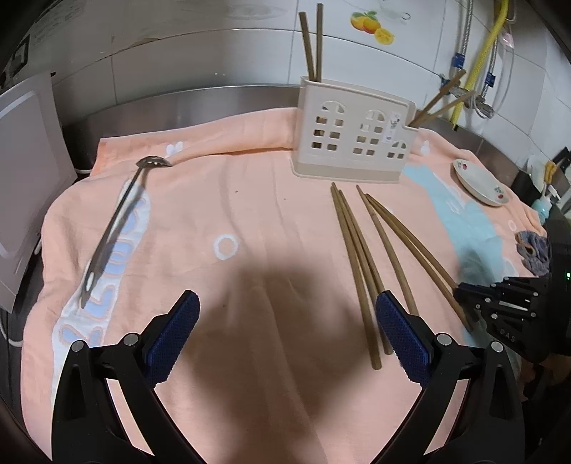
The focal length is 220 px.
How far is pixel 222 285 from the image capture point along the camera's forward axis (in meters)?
0.184

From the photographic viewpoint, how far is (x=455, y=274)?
0.712ft

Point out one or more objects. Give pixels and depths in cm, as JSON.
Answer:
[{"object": "long steel ladle", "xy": [106, 235], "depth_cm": 19.2}, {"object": "steel worktop", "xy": [185, 104], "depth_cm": 29.4}]

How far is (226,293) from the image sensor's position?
18.0 cm

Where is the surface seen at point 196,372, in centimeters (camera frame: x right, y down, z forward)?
(-6.8, 10.6, 12.9)

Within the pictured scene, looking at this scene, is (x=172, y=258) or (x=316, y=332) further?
(x=172, y=258)

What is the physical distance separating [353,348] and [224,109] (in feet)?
1.236

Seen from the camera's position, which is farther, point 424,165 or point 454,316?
point 424,165

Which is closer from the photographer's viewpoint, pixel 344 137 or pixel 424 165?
pixel 344 137

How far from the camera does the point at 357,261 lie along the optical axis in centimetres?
22.0

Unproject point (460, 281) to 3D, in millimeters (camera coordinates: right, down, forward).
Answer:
(220, 64, 210)

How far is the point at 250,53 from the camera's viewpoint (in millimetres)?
276

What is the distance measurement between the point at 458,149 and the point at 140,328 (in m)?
0.720

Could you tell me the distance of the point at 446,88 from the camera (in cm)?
18.6

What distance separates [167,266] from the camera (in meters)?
0.189

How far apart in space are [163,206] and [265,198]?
134mm

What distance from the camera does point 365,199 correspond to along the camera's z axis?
29.2cm

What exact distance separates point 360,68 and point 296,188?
284 mm
